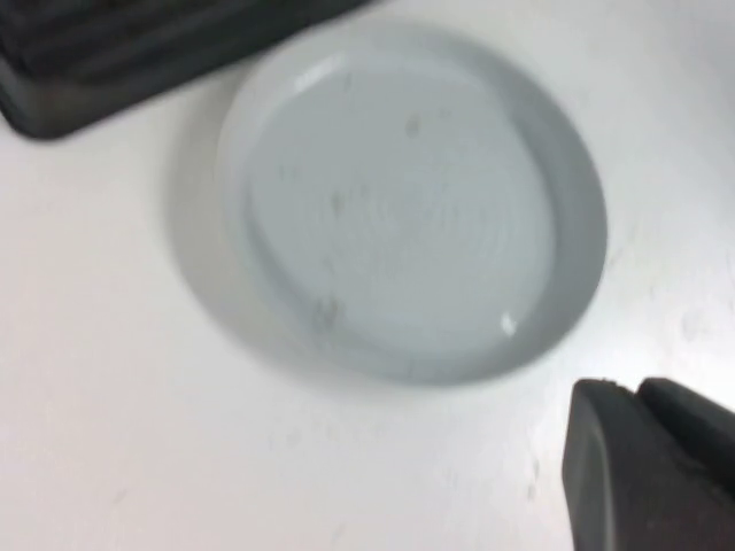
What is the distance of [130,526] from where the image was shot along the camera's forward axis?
0.298m

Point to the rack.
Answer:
(115,56)

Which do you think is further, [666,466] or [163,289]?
[163,289]

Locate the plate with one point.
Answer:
(402,207)

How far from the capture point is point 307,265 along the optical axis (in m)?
0.349

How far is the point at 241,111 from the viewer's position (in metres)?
0.357

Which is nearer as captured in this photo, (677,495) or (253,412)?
(677,495)

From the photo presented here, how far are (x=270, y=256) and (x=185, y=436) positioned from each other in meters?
0.094

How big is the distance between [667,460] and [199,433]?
259 millimetres

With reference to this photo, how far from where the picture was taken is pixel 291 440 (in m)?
0.325

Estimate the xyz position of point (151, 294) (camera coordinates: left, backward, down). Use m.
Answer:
(0.105, -0.335, 0.006)

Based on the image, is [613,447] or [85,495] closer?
[613,447]

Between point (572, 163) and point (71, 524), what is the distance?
306mm

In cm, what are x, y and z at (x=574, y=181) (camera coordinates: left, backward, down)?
(-11.4, -39.1, -5.6)

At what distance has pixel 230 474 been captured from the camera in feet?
1.031

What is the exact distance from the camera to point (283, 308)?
336 mm

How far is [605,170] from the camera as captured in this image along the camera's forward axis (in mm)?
418

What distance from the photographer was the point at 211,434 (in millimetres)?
318

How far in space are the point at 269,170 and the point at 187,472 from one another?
0.501 ft
